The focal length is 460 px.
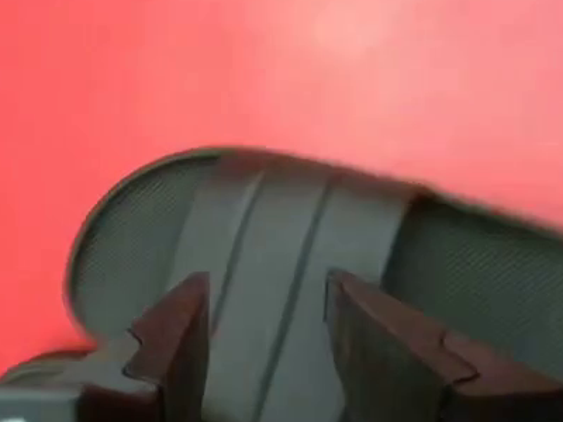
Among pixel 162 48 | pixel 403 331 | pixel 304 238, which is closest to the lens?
pixel 403 331

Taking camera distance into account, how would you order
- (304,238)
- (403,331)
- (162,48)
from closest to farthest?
(403,331) < (304,238) < (162,48)

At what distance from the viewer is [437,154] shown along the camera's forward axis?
0.175m

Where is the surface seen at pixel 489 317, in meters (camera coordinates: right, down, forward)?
(0.066, 0.034, 0.154)

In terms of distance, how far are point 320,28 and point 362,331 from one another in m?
0.140

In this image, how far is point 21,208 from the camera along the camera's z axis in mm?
211

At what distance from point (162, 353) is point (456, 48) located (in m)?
0.160

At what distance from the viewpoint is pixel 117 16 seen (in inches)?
8.04

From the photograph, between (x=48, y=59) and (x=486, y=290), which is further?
(x=48, y=59)

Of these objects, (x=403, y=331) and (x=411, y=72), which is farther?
(x=411, y=72)

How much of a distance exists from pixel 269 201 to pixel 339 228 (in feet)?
0.079

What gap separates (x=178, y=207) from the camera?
174mm

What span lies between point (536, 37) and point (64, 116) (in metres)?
0.198

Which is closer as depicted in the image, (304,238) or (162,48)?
(304,238)

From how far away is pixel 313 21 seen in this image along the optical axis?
187 mm

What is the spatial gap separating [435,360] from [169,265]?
118mm

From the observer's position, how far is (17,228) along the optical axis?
0.694 feet

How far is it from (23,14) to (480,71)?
0.213 m

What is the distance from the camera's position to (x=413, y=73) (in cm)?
17.9

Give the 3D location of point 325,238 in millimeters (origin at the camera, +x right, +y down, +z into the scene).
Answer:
(13, 8, 143)

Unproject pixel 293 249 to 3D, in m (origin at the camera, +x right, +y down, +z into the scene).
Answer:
(0.003, 0.012, 0.145)

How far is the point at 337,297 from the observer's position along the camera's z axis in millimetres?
96

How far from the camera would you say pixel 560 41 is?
6.63 inches
